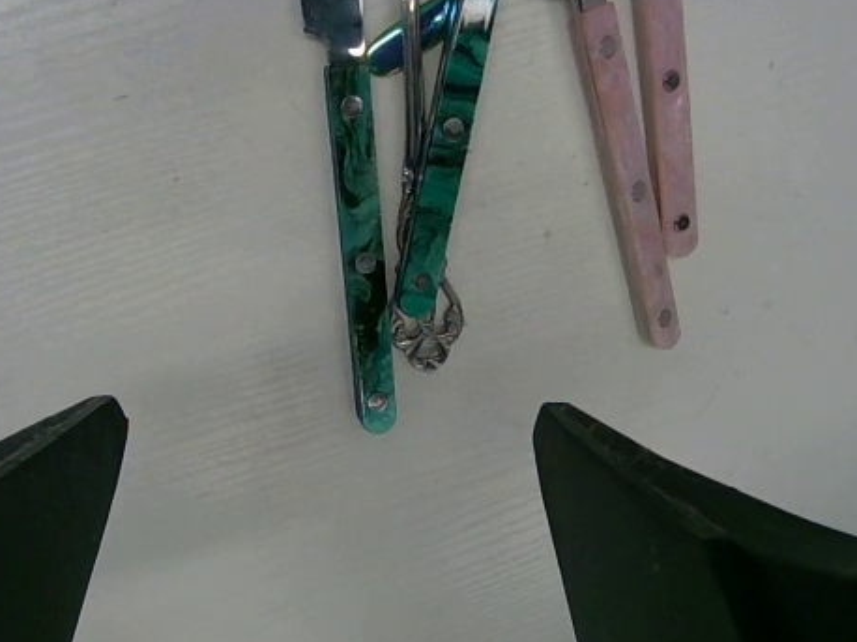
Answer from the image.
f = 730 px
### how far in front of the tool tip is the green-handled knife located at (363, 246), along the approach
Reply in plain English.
The forward offset of the green-handled knife located at (363, 246) from the gripper's fingertips along the gripper's axis is 0.079 metres.

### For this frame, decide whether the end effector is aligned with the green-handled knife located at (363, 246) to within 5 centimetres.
yes

